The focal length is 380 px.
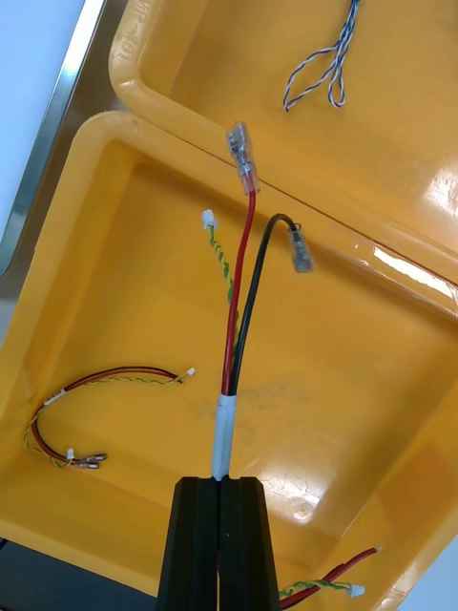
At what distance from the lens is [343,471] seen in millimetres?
331

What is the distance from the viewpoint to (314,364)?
304mm

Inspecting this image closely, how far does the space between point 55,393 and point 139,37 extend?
264 mm

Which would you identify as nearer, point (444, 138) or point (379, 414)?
point (444, 138)

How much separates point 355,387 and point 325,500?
4.57 inches

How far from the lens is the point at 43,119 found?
248 millimetres

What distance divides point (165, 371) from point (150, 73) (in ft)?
0.686

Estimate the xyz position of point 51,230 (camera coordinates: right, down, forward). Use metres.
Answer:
(-0.097, -0.043, 0.214)

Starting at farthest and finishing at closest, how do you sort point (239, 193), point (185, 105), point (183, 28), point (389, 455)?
point (389, 455), point (185, 105), point (183, 28), point (239, 193)

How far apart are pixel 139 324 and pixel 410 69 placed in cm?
26.0

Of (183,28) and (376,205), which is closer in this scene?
(183,28)

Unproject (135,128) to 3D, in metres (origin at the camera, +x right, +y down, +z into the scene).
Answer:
(-0.046, -0.094, 0.199)

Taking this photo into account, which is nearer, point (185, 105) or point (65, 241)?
point (65, 241)

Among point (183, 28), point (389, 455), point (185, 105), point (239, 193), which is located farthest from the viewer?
point (389, 455)

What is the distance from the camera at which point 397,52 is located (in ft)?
0.795

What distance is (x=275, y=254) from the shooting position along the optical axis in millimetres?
281

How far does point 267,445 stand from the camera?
32.6 cm

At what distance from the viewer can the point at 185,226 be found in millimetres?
277

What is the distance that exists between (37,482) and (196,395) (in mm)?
152

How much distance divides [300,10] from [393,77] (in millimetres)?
74

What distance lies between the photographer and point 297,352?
0.991 feet

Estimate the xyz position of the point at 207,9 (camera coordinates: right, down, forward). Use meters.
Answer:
(-0.009, -0.190, 0.239)

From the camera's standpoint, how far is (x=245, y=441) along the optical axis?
0.325m
